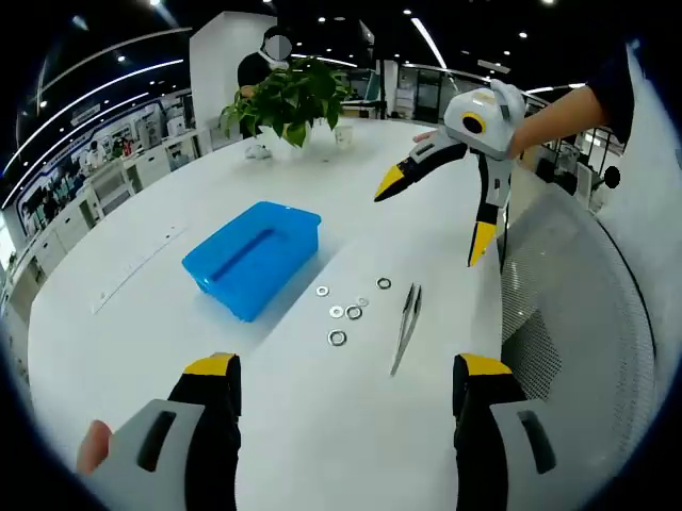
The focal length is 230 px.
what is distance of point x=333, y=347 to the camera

21.5 cm

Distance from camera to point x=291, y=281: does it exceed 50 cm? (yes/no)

no

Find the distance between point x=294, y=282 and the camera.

28.1 cm

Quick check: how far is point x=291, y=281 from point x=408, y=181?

19.1 cm

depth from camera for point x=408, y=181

24.9 cm

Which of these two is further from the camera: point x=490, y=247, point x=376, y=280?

point x=490, y=247

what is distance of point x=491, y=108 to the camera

14.2 cm

